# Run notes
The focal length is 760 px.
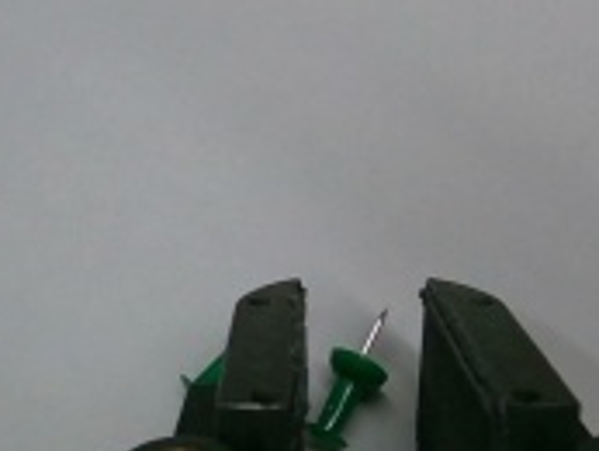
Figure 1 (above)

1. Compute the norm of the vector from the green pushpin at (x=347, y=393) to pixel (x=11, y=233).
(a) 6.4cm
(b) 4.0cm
(a)
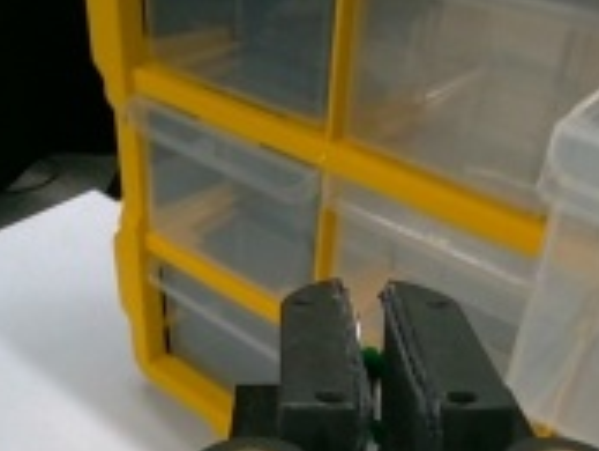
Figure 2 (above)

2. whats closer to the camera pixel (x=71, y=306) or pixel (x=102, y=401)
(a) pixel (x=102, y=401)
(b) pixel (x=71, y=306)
(a)
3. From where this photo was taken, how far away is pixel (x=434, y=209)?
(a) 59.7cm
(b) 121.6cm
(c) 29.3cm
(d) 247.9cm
(c)
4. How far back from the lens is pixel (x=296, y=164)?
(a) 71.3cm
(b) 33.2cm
(b)
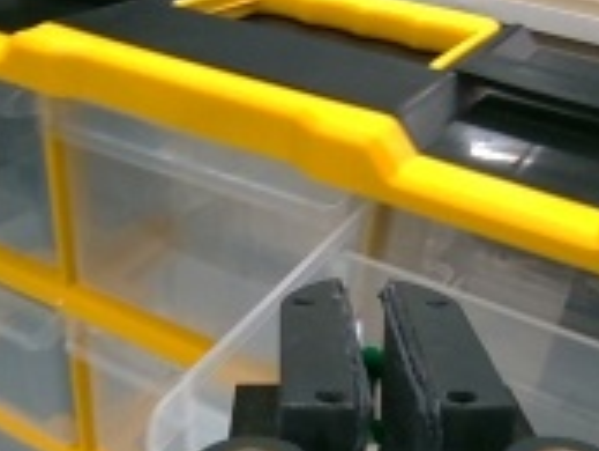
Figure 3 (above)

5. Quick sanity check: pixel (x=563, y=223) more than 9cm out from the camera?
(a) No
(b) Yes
(b)
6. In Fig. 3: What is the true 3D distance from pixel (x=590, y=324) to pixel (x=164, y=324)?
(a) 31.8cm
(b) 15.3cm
(b)
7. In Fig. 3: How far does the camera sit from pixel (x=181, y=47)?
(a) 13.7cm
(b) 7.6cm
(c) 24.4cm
(c)
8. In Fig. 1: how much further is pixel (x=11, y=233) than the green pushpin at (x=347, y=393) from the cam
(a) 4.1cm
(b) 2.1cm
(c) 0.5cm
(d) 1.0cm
(b)
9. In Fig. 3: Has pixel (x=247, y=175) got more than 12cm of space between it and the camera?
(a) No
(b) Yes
(b)
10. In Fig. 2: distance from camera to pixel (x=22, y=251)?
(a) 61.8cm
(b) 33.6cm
(a)
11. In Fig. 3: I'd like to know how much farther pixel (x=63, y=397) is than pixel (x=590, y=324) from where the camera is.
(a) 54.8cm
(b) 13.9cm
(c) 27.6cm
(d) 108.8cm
(b)
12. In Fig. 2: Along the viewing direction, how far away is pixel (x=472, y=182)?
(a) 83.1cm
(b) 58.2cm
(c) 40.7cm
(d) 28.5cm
(d)
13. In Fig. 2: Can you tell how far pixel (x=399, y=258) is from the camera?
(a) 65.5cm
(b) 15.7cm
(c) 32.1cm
(c)
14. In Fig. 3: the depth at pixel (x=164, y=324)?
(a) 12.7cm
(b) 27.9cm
(b)
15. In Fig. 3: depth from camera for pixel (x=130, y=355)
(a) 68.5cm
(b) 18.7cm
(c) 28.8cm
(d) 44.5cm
(c)
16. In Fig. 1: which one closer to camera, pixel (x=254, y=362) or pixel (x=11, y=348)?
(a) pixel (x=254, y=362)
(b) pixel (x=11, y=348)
(a)
